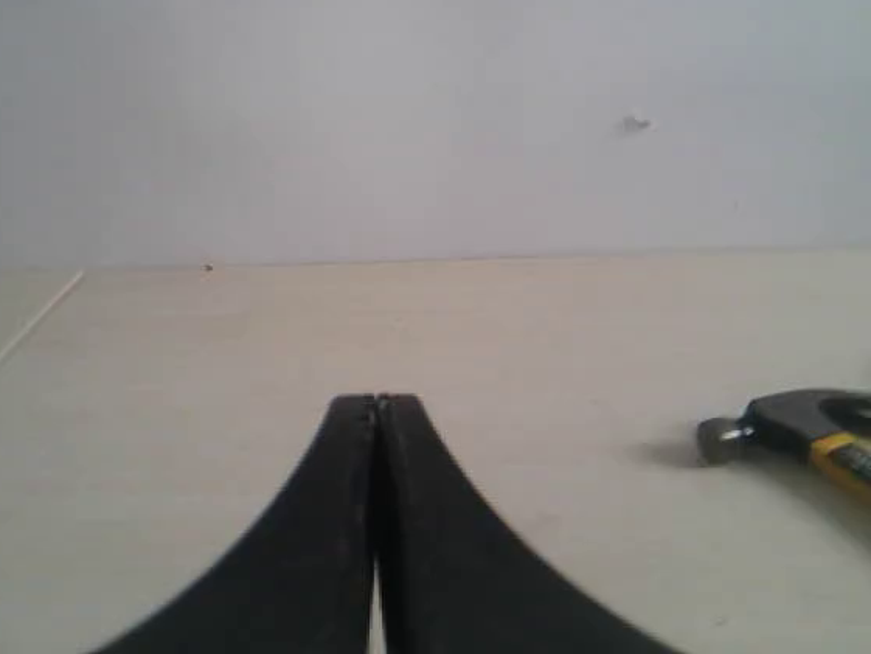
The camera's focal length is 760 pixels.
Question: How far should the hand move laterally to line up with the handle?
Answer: 238 mm to the right

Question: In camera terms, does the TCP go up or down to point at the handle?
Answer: Down

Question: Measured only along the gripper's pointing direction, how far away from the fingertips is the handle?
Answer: 234 mm

